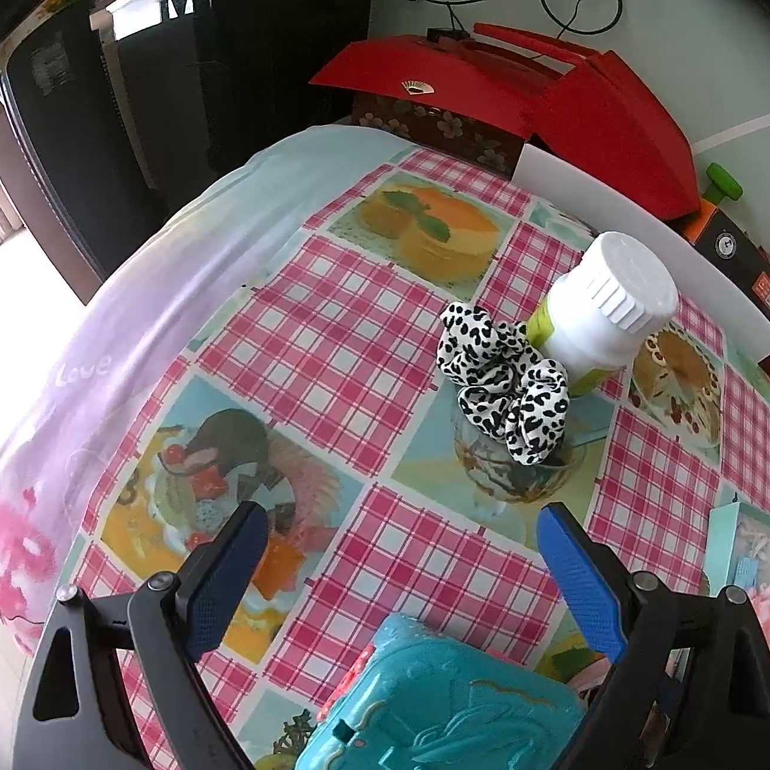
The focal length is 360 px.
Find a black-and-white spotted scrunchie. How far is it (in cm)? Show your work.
Position in the image: (512, 410)
Opposite edges: (442, 313), (560, 442)
Apparent size = √((560 - 442)² + (442 - 313)²) = 175 px
True size ≈ 8.5 cm
Distance = focal length · true size / apparent size = 360 · 8.5 / 175 = 17.5 cm
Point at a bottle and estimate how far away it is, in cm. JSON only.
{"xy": [594, 319], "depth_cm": 14.3}
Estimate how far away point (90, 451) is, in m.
0.157
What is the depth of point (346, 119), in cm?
46.9
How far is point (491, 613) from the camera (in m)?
0.161
